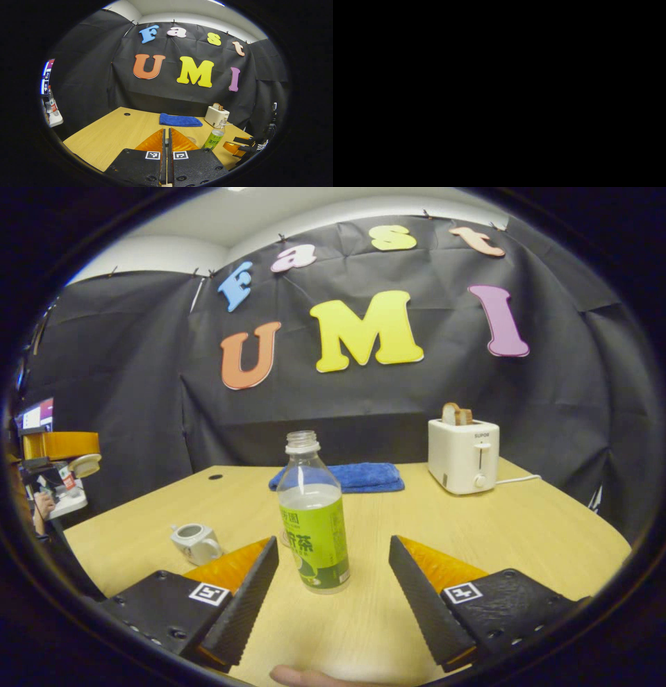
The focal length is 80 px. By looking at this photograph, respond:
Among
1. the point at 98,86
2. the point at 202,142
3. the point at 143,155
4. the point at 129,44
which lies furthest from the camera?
the point at 129,44

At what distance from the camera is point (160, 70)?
29.26 inches

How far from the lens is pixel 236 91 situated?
0.674m

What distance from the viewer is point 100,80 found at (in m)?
0.624

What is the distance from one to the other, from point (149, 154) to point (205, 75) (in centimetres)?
79.6

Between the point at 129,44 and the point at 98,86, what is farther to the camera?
the point at 129,44

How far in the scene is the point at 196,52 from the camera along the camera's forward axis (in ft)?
2.305

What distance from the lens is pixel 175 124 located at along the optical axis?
0.550 meters

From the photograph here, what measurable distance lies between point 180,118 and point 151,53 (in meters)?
0.764

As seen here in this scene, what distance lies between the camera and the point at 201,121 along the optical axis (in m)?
0.653

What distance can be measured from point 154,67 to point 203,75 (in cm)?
47.4

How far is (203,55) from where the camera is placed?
2.285ft

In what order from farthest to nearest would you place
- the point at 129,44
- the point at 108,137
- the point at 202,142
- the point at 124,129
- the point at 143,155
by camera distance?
the point at 129,44
the point at 124,129
the point at 202,142
the point at 108,137
the point at 143,155

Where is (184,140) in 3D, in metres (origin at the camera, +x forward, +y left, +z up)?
(0.098, -0.025, -0.071)

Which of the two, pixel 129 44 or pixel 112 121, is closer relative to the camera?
pixel 112 121

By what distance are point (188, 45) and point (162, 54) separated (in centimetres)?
31.1

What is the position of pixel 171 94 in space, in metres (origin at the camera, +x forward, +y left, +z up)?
(0.728, -0.047, 0.007)

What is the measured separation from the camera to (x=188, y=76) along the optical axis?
72.1 centimetres

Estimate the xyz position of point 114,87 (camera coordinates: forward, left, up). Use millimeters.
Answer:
(765, 546, 91)

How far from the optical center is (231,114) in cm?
70.3

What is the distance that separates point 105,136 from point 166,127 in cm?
38.5

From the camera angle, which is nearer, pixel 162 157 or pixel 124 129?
pixel 162 157

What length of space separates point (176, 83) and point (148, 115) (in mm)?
400
